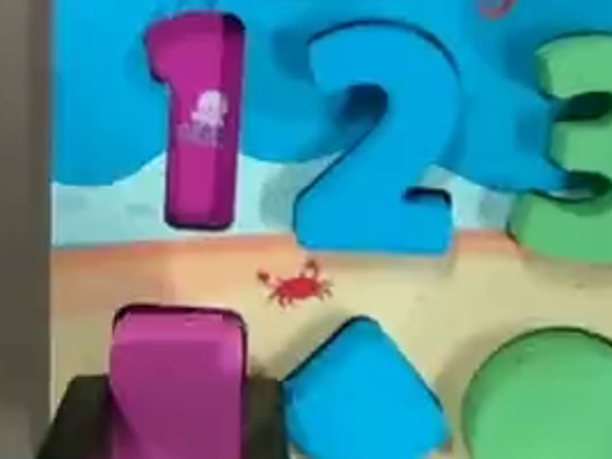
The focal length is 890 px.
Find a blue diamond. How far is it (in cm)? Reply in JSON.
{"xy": [361, 402], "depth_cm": 16.9}
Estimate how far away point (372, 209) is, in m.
0.161
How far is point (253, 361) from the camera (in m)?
0.173
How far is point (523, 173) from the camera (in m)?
0.165
